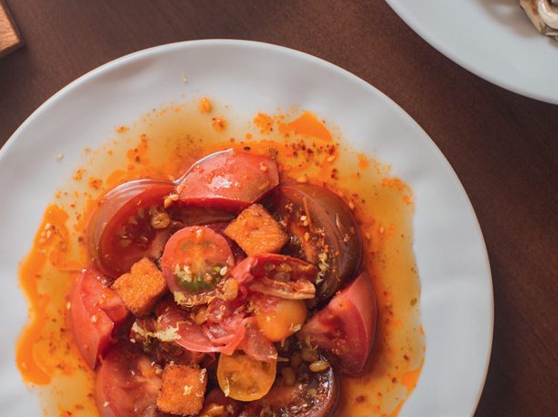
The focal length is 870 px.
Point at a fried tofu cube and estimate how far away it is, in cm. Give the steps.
Pixel: (257, 231)
Opposite edges: (230, 223), (287, 242)
Apparent span = sqrt((287 - 230)^2 + (242 - 223)^2) = 60 px
Actual span ≈ 2.5 cm
Depth = focal length * actual span / apparent span = 870 * 2.5 / 60 = 36.2 cm
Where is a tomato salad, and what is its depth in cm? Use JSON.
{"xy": [221, 309], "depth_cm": 36.6}
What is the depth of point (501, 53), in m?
0.33
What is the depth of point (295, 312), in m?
0.36
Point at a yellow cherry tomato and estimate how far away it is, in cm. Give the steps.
Pixel: (245, 376)
Opposite edges: (218, 372), (274, 381)
Apparent span = sqrt((274 - 218)^2 + (381 - 372)^2) = 57 px
Actual span ≈ 2.4 cm
Depth = focal length * actual span / apparent span = 870 * 2.4 / 57 = 36.6 cm
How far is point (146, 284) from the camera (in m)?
0.37
